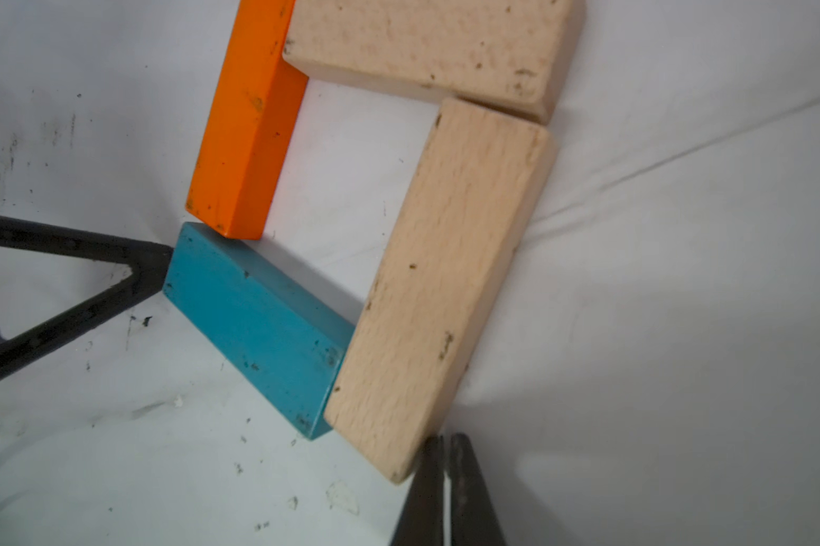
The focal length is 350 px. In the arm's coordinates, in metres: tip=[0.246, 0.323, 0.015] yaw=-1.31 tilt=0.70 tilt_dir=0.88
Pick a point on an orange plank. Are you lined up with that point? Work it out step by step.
Orange plank: pixel (260, 87)
Spot straight below the gripper: (451, 455)
Error right in the picture ≈ -0.063 m
Error up in the picture ≈ 0.105 m
Picture right, in the arm's axes = (cos(yaw), sin(yaw)) = (cos(-1.31), sin(-1.31)) = (0.258, -0.966)
Picture up, in the arm's axes = (-sin(yaw), cos(yaw)) = (0.966, 0.258)
Move = error right × picture right + error up × picture up = -0.063 × (0.258, -0.966) + 0.105 × (0.966, 0.258) = (0.085, 0.088) m
New position = tip + move = (0.246, 0.323) + (0.085, 0.088) = (0.331, 0.411) m
Distance to move = √(0.085² + 0.088²) = 0.122 m
Lined up (within 0.02 m)? 0.122 ≥ 0.02, so no
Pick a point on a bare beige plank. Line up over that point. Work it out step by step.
Bare beige plank: pixel (489, 153)
Spot straight below the gripper: (451, 455)
Error right in the picture ≈ 0.016 m
Error up in the picture ≈ 0.072 m
Picture right, in the arm's axes = (cos(yaw), sin(yaw)) = (cos(-1.31), sin(-1.31)) = (0.258, -0.966)
Picture up, in the arm's axes = (-sin(yaw), cos(yaw)) = (0.966, 0.258)
Move = error right × picture right + error up × picture up = 0.016 × (0.258, -0.966) + 0.072 × (0.966, 0.258) = (0.074, 0.003) m
New position = tip + move = (0.246, 0.323) + (0.074, 0.003) = (0.320, 0.326) m
Distance to move = √(0.074² + 0.003²) = 0.074 m
Lined up already (within 0.02 m)? 0.074 ≥ 0.02, so no
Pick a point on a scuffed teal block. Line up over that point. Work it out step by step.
Scuffed teal block: pixel (278, 333)
Spot straight below the gripper: (451, 455)
Error right in the picture ≈ -0.053 m
Error up in the picture ≈ 0.030 m
Picture right, in the arm's axes = (cos(yaw), sin(yaw)) = (cos(-1.31), sin(-1.31)) = (0.258, -0.966)
Picture up, in the arm's axes = (-sin(yaw), cos(yaw)) = (0.966, 0.258)
Move = error right × picture right + error up × picture up = -0.053 × (0.258, -0.966) + 0.030 × (0.966, 0.258) = (0.015, 0.059) m
New position = tip + move = (0.246, 0.323) + (0.015, 0.059) = (0.261, 0.382) m
Distance to move = √(0.015² + 0.059²) = 0.061 m
Lined up already (within 0.02 m)? 0.061 ≥ 0.02, so no
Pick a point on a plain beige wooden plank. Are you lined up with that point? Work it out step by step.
Plain beige wooden plank: pixel (429, 31)
Spot straight below the gripper: (451, 455)
Error right in the picture ≈ 0.000 m
Error up in the picture ≈ 0.105 m
Picture right, in the arm's axes = (cos(yaw), sin(yaw)) = (cos(-1.31), sin(-1.31)) = (0.258, -0.966)
Picture up, in the arm's axes = (-sin(yaw), cos(yaw)) = (0.966, 0.258)
Move = error right × picture right + error up × picture up = 0.000 × (0.258, -0.966) + 0.105 × (0.966, 0.258) = (0.101, 0.027) m
New position = tip + move = (0.246, 0.323) + (0.101, 0.027) = (0.347, 0.350) m
Distance to move = √(0.101² + 0.027²) = 0.105 m
Lined up (within 0.02 m)? 0.105 ≥ 0.02, so no
